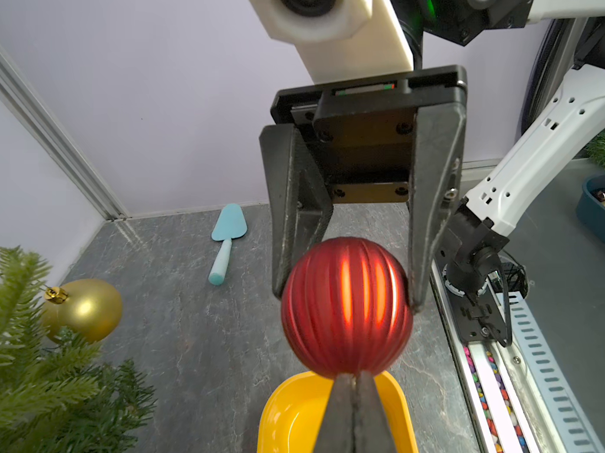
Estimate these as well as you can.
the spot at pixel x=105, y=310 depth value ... 30.1 cm
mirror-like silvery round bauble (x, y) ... not in view
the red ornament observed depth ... 9.4 cm
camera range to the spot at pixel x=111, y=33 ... 55.6 cm
